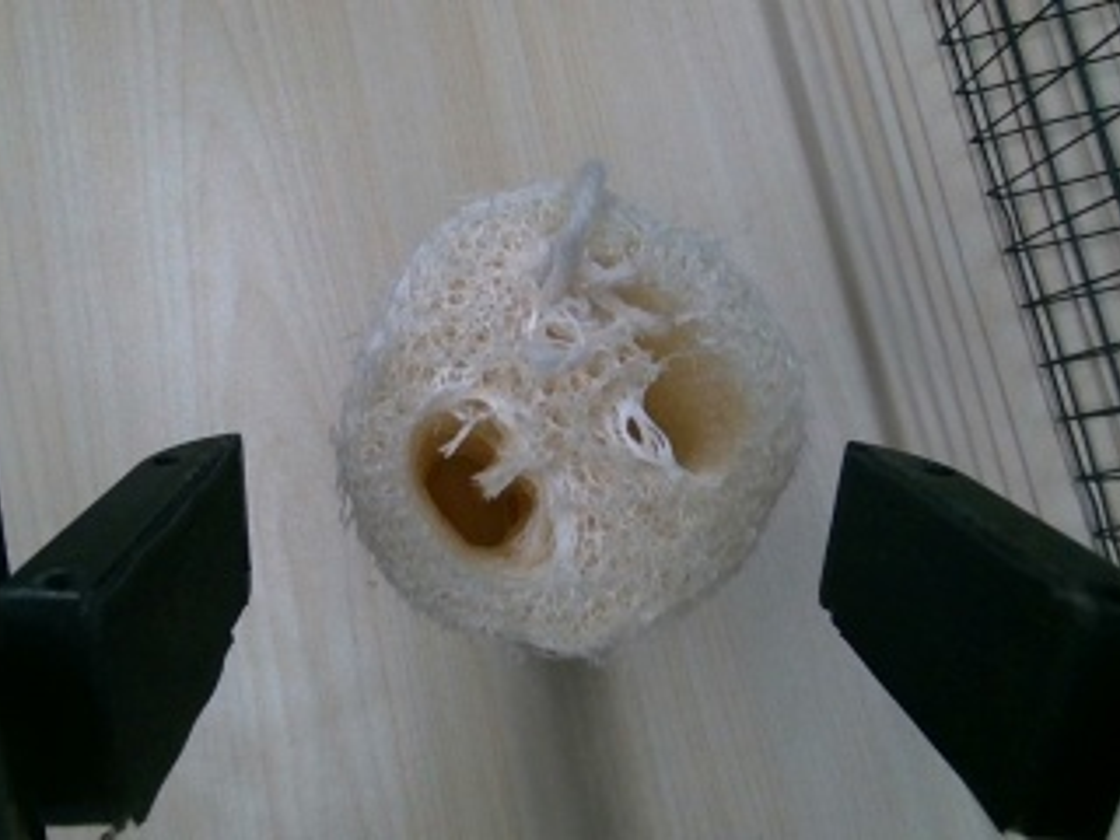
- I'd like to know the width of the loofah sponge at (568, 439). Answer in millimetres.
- 57 millimetres.
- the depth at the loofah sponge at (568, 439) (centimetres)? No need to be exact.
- 9 centimetres.
